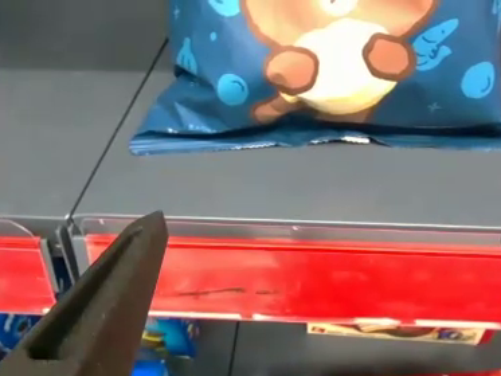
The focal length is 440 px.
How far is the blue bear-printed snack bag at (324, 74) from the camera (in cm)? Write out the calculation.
Physical size ≈ 15.7 cm
Endpoints: (176, 76), (500, 72)
Apparent size = √((500 − 176)² + (76 − 72)²) = 324 px
Distance = focal length × physical size ÷ apparent size = 440 × 15.7 ÷ 324 = 21.3 cm
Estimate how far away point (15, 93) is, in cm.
27.6
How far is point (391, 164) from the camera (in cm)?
22.7
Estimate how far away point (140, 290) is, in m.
0.103
